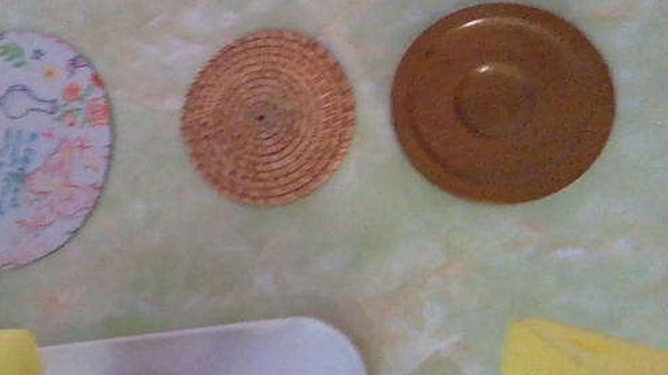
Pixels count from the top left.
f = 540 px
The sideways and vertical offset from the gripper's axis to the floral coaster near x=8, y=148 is 18.3 cm left and 9.2 cm down.
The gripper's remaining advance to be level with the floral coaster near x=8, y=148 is 27.3 cm.
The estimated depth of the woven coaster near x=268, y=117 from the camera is 32.2 cm.
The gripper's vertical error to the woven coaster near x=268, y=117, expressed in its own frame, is 5.0 cm down.
